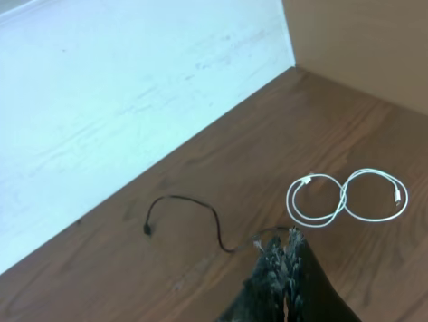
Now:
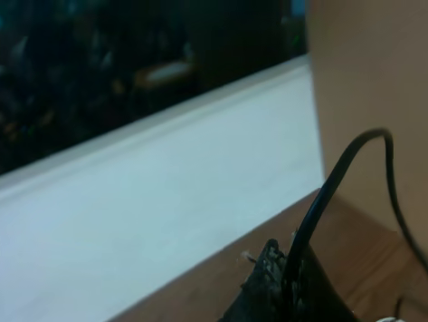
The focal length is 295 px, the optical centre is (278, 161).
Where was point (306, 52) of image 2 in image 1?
out of view
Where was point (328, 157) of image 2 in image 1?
[292, 23]
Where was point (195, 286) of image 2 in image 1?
[160, 176]
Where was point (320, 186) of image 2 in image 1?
[293, 65]
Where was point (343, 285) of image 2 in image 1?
[315, 151]
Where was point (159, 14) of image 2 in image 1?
out of view
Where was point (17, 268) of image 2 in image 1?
out of view
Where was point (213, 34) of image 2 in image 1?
out of view
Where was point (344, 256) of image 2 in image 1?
[316, 125]
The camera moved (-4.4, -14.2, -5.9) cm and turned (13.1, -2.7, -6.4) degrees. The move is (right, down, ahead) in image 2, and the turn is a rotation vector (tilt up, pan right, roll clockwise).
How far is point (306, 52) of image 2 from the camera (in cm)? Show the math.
In image 1: out of view, so can't triangulate
Depth: about 69.9 cm
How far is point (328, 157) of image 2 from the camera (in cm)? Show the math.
In image 1: (292, 23)
Lens distortion: small
Corrected for the turn = (292, 23) rotated by (-13.1, 2.7, 6.4) degrees = (315, 101)
Parallax in y = 101 - 157 = -56 px
Pixels from centre = 101 - 161 = -60 px
Depth = (focal length * move down - pixels from centre * move ahead) / parallax = (295 * (-14.2) - (-60) * (-5.9)) / (-56) = (-4189 - 354) / (-56) = -4543 / (-56) = 81.1 cm
